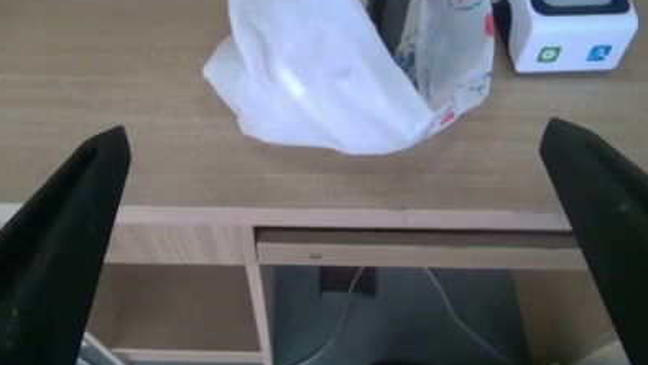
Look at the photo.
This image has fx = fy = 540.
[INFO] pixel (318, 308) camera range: 110.9 centimeters.
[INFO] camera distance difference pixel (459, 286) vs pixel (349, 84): 76.8 centimeters.
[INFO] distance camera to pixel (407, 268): 116.7 centimeters.
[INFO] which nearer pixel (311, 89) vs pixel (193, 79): Pixel (311, 89).
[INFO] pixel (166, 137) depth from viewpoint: 43.9 centimeters.
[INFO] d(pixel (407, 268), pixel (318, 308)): 20.6 centimeters.
